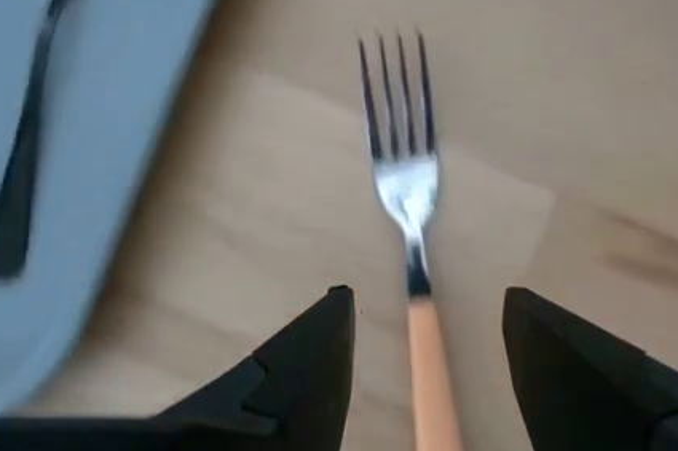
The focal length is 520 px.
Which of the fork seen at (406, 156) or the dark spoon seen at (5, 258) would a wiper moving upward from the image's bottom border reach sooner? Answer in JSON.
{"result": "the dark spoon"}

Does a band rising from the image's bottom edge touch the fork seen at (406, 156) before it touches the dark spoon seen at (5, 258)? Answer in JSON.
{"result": "no"}

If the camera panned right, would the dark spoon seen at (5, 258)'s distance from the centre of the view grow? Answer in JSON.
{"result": "yes"}

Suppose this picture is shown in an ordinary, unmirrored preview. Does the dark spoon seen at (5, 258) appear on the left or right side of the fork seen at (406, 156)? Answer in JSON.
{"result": "left"}

